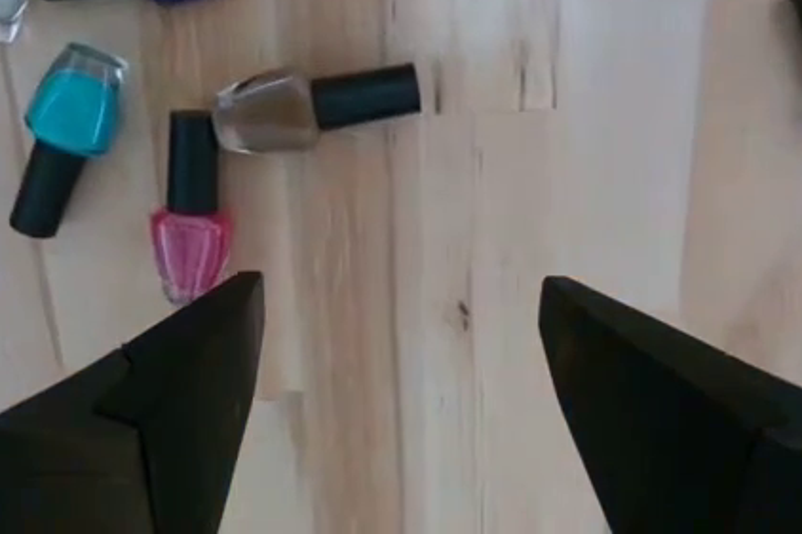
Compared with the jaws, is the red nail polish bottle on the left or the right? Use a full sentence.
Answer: Relative to the end effector, the red nail polish bottle falls on the left.
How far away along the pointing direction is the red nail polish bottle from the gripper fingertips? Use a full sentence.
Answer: The along-axis distance from the fingertips to the red nail polish bottle works out to 8.6 cm.
